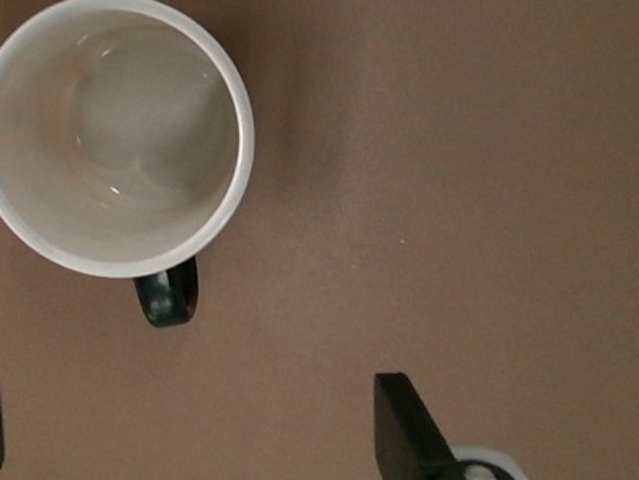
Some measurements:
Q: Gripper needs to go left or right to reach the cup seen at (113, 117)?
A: left
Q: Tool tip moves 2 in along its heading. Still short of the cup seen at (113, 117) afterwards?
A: Yes.
